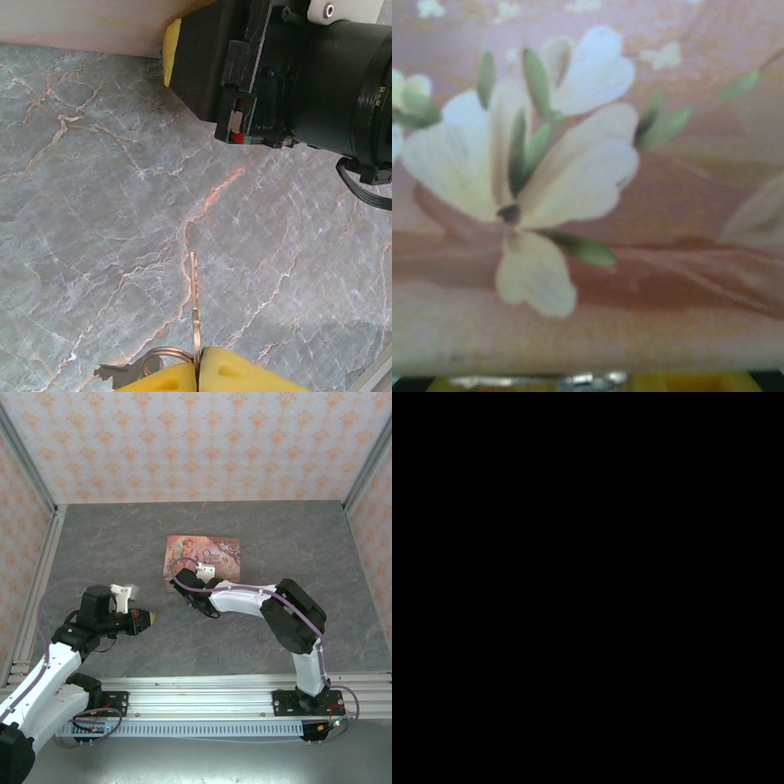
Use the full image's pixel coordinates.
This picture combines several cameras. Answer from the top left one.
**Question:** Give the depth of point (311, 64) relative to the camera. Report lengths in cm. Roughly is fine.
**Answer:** 18 cm

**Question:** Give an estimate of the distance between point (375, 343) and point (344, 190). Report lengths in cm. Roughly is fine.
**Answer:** 14 cm

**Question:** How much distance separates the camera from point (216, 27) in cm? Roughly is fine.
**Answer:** 20 cm

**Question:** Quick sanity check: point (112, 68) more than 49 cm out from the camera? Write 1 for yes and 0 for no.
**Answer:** 0

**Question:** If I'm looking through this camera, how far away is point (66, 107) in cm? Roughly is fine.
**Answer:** 23 cm

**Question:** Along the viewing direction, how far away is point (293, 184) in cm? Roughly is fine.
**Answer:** 34 cm

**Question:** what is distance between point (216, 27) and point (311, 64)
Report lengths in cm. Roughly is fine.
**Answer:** 5 cm

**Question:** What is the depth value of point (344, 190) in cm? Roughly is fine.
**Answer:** 39 cm

